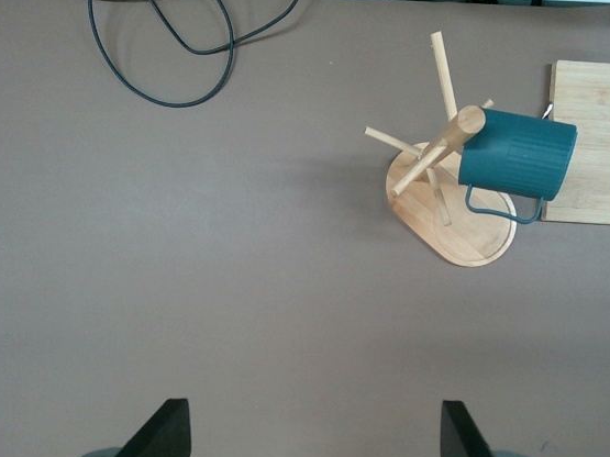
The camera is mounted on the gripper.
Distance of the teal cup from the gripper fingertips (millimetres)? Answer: 334 millimeters
